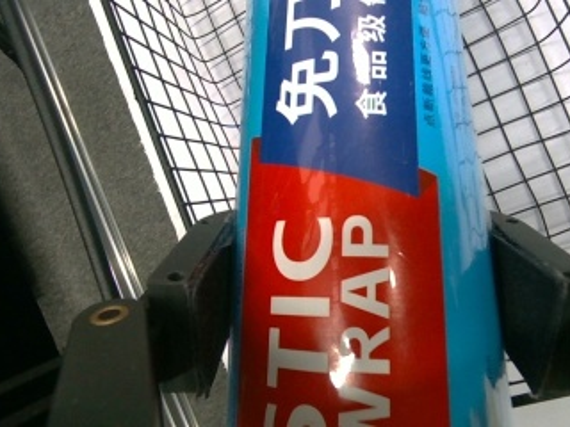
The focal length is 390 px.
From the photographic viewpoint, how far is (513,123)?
0.161m

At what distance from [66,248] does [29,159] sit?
266 mm

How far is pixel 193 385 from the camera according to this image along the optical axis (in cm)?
7.6

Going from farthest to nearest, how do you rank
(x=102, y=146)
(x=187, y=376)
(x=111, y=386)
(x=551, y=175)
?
(x=102, y=146), (x=551, y=175), (x=187, y=376), (x=111, y=386)

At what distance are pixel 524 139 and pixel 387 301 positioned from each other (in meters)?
0.140

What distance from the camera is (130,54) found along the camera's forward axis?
0.144 meters

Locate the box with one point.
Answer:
[357,161]

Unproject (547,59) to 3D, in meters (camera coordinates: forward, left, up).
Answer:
(0.155, -0.112, 0.066)

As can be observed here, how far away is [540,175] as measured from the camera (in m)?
0.160

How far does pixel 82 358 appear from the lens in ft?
0.197

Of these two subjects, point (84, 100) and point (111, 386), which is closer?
point (111, 386)

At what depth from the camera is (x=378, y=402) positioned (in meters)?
0.059

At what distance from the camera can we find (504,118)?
162mm

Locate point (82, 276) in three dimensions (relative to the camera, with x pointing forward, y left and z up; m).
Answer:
(1.075, 0.537, -0.169)

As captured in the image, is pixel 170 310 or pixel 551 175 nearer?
pixel 170 310

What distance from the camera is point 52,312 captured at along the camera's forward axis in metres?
1.119

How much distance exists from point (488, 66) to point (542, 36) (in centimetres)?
2.4

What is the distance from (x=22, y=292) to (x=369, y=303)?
50.60 inches
